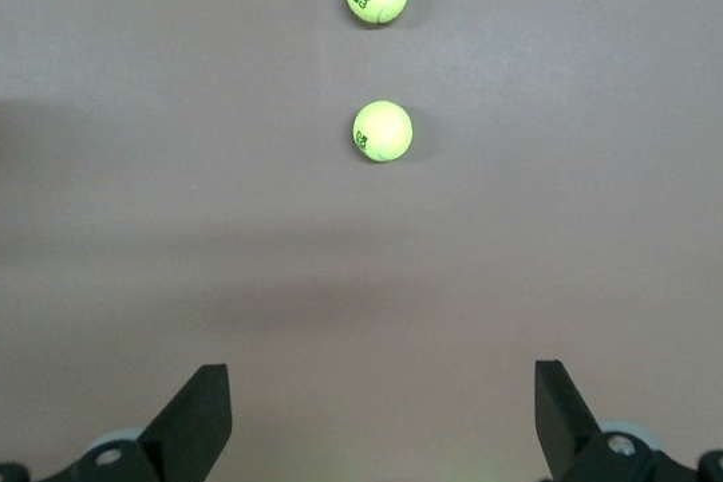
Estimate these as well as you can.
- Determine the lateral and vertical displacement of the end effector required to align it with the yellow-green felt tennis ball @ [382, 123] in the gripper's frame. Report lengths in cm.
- left: 2.3 centimetres; up: 7.7 centimetres
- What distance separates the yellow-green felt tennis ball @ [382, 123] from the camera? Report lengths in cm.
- 56.6 centimetres
